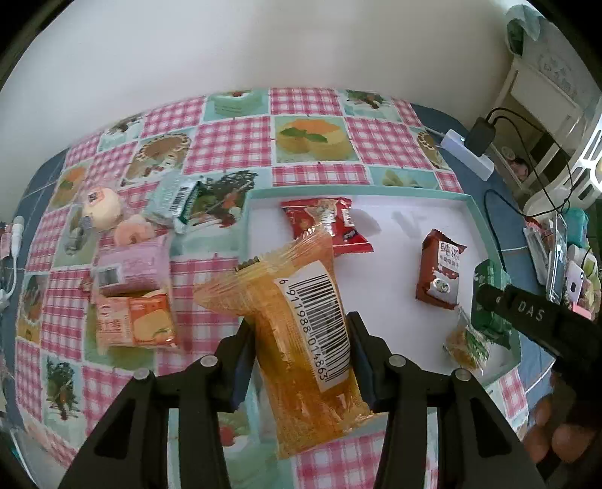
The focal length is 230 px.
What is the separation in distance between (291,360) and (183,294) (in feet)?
0.528

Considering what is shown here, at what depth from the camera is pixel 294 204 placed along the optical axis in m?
0.235

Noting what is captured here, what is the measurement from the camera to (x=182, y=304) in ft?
0.660

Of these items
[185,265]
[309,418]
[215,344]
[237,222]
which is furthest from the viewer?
[237,222]

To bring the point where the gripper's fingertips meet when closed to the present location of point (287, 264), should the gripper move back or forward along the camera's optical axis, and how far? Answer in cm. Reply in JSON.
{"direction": "back", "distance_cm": 2.6}

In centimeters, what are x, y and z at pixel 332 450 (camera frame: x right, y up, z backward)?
(2.8, -16.5, -14.6)

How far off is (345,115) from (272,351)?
0.389m

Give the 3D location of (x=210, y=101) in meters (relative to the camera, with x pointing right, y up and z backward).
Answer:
(-0.163, 0.286, -0.328)

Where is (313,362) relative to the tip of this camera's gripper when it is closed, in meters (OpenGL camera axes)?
(0.006, -0.008, 0.042)

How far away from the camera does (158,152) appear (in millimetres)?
293

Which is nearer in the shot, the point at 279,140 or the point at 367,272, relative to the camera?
the point at 367,272

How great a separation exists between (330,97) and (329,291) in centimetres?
40.1

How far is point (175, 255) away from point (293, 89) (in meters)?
0.362

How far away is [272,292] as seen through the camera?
9.6 cm

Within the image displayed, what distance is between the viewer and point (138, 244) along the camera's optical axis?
7.53 inches

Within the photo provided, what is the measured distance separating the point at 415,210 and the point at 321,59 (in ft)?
1.149

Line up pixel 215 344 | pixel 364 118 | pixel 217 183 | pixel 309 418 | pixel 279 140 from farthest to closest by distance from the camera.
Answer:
1. pixel 364 118
2. pixel 279 140
3. pixel 217 183
4. pixel 215 344
5. pixel 309 418

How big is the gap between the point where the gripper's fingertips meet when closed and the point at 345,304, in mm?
89

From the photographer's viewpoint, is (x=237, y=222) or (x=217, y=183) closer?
(x=237, y=222)

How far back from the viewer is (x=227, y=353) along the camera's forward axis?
0.082m

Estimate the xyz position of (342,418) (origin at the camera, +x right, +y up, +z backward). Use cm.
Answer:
(2.0, -7.6, -9.0)

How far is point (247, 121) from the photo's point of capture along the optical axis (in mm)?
320

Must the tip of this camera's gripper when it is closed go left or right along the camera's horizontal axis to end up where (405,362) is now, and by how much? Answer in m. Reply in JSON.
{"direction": "right", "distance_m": 0.039}

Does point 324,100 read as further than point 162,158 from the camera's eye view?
Yes

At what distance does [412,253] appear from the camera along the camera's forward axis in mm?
234

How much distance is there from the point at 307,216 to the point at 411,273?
4.88 inches

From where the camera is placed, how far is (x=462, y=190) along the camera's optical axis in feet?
0.965
